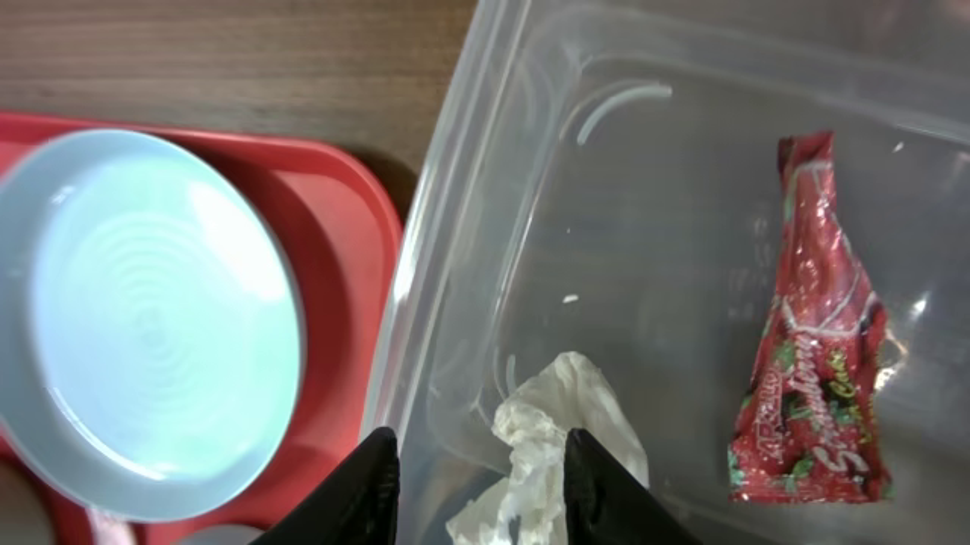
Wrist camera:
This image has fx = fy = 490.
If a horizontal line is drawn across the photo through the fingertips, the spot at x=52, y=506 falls below it.
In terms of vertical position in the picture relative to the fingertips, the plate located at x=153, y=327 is further up.
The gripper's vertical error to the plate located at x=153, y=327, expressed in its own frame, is 55 millimeters down.
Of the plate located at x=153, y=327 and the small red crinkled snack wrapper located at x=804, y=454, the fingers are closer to the small red crinkled snack wrapper.
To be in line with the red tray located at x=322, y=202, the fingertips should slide 71 millimeters to the left.
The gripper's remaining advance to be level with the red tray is 139 millimeters.
